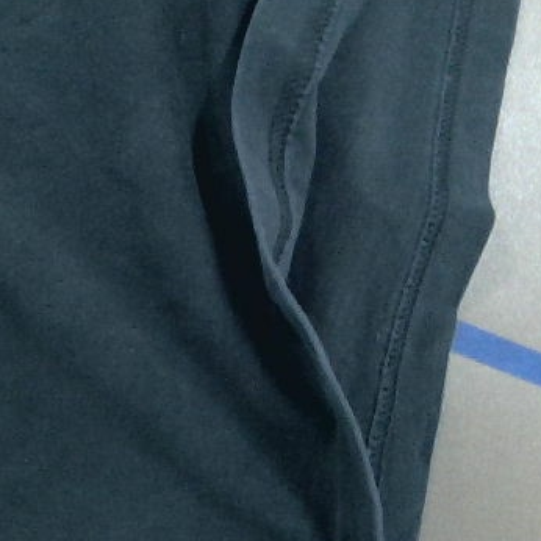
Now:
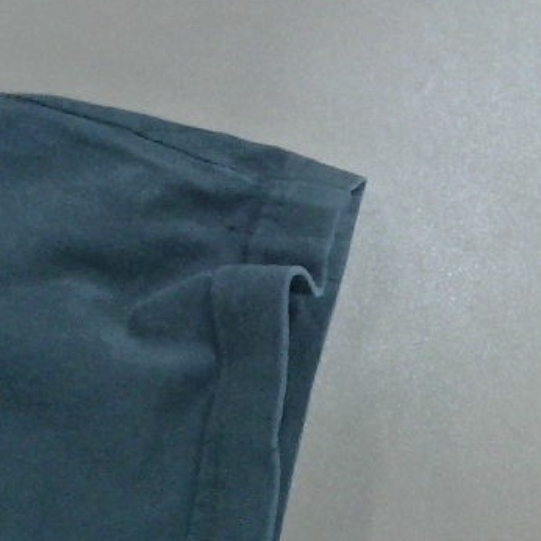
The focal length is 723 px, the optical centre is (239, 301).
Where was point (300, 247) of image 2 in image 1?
out of view
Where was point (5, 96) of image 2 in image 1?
out of view
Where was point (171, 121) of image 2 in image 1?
out of view
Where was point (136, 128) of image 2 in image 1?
out of view
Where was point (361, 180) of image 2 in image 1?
out of view
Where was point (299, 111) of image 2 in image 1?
out of view
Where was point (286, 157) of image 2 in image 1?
out of view
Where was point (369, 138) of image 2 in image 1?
out of view
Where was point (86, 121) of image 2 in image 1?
out of view
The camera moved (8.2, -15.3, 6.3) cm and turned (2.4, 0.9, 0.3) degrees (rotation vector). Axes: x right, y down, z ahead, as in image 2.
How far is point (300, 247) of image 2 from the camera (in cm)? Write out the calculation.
Same point in image 1: out of view, so can't triangulate
Depth ≈ 19.7 cm
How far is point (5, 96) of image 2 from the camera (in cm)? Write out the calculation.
Same point in image 1: out of view, so can't triangulate
Depth ≈ 20.4 cm
